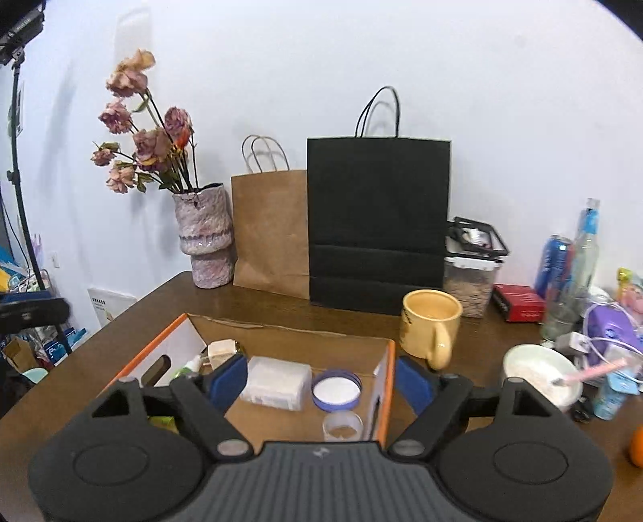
From the viewpoint of this photo, the point at (514, 85) is 15.4in away.
Straight-line distance, the point at (512, 78) to the point at (304, 258): 23.2in.
The point at (514, 85) lies at a distance from the point at (380, 275) of about 19.2in.
The real-world distance between the point at (289, 224) and the point at (175, 250) is approximately 17.7in.
Between the point at (518, 273) and the point at (175, 250), the one more in the foreground is the point at (518, 273).
From the lens, the point at (512, 78) is about 15.1in away.
